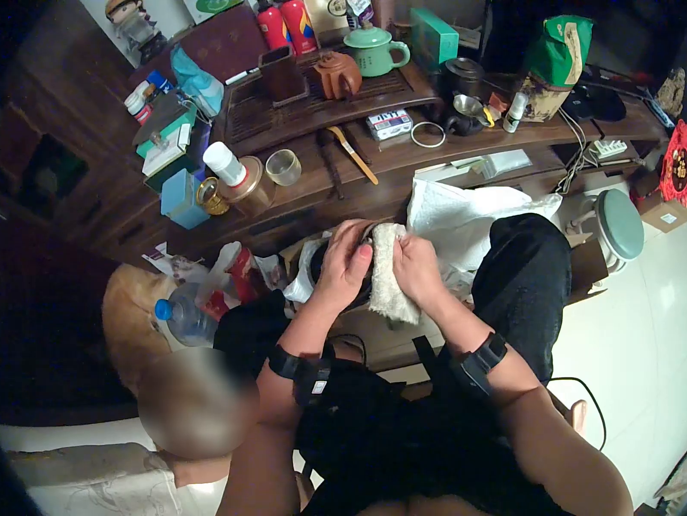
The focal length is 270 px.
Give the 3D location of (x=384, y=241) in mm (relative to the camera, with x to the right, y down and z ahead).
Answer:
(51, -21, 324)

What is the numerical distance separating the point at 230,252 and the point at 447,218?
0.530 m

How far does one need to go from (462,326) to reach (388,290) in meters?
0.108

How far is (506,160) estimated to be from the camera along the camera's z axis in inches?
24.64

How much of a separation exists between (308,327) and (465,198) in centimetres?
45.9

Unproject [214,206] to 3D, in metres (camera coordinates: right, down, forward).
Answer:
(-0.266, -0.106, 0.492)

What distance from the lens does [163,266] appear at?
0.745 m

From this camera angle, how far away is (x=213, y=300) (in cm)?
56.8

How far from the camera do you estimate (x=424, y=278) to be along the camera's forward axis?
0.323 m

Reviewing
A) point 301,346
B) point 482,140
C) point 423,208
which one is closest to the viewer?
point 301,346

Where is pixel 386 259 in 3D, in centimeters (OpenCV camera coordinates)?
(5.4, 0.1, 32.6)

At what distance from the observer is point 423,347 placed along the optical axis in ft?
1.668

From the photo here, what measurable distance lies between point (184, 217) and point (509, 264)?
635 mm

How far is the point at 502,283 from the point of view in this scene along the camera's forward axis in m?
0.376

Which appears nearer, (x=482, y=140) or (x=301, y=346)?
(x=301, y=346)

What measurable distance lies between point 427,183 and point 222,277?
542 millimetres

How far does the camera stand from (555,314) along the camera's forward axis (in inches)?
12.60

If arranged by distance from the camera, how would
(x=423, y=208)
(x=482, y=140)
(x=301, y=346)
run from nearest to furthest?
(x=301, y=346), (x=482, y=140), (x=423, y=208)

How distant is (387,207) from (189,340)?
2.308ft

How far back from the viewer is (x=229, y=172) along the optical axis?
411 mm

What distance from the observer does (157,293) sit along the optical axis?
1053 millimetres
